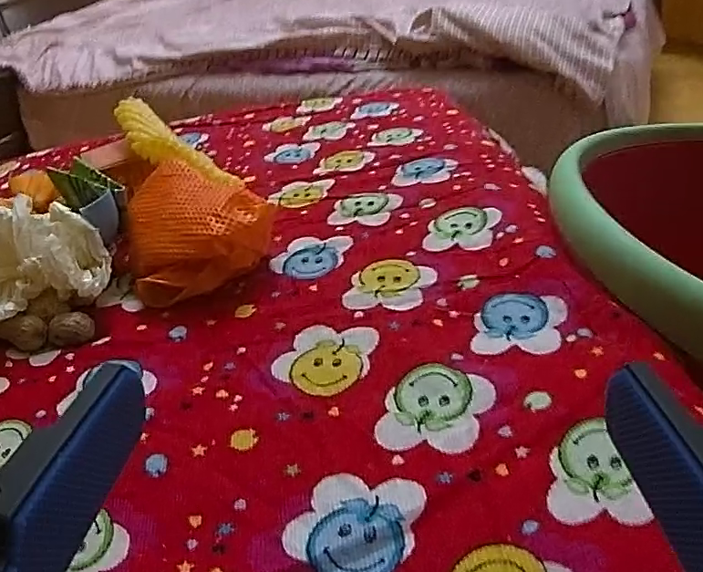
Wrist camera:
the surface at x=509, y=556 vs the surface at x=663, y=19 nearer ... the surface at x=509, y=556
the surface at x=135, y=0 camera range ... 199.7 cm
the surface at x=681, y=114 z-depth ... 182.1 cm
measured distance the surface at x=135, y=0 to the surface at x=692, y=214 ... 231.6 cm
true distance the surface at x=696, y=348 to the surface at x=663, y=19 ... 312.9 cm
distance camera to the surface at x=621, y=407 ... 10.1 cm
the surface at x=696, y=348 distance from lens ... 17.2 cm
